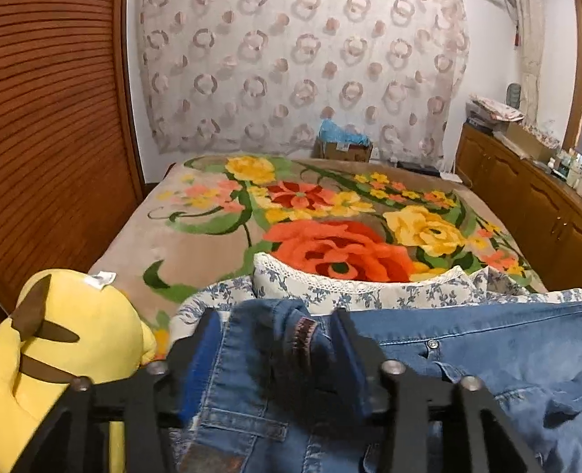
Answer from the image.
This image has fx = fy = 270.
Tell me the distance between the camera and pixel x=404, y=92. In millimeters, please. Leave out the unit. -> 1588
Distance from camera: which is greater, pixel x=259, y=267 or pixel x=353, y=164? -> pixel x=353, y=164
I want to know how far pixel x=143, y=216 is from pixel x=259, y=267. In millimeters, please. Leave out the unit. -> 461
what is distance between pixel x=218, y=466 and pixel x=353, y=164
In millimeters, please. Leave out the unit. -> 1263
